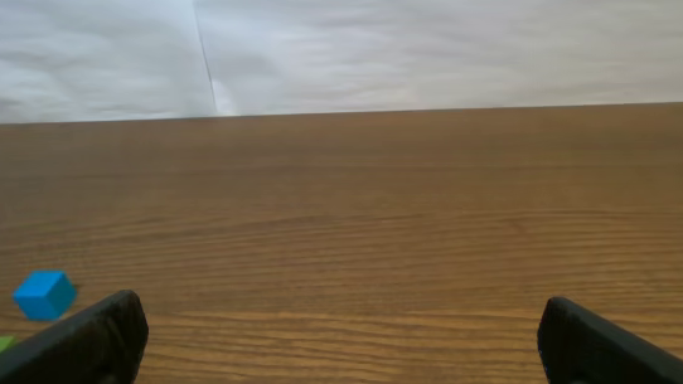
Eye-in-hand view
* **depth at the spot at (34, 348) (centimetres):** 7.2
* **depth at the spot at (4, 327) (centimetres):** 31.5
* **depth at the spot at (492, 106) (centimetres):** 61.1
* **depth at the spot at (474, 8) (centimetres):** 53.5
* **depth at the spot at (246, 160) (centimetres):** 51.9
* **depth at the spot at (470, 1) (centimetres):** 53.2
